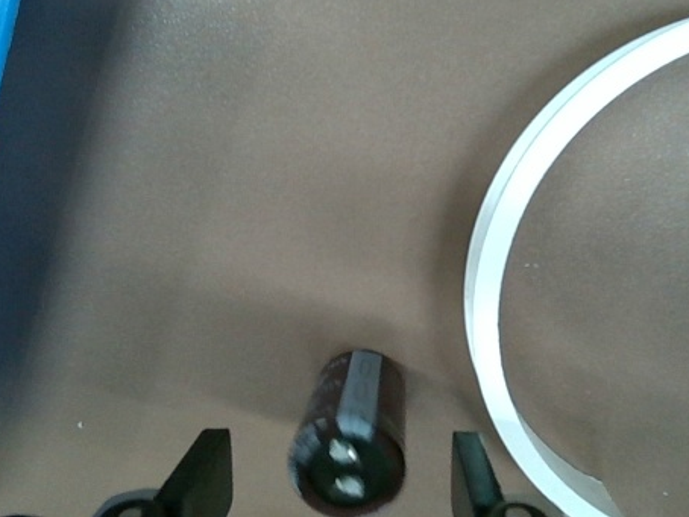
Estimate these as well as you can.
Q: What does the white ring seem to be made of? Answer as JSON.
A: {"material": "possibly plastic"}
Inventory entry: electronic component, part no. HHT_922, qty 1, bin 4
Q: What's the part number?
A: HHT_922
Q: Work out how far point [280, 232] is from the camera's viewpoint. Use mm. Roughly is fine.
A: 180 mm
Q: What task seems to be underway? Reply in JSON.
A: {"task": "possibly picking up a small object with a gripper"}
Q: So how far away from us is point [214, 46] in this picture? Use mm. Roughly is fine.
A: 168 mm
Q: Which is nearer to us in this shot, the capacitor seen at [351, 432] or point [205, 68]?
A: the capacitor seen at [351, 432]
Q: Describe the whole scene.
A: A dark cylinder with a grey stripe and two shiny spots on its end lies on a brown surface, near two black gripper fingers. Part of a white ring shows on the right. A bit of something blue is at the top left corner, with a dark shadow below it.
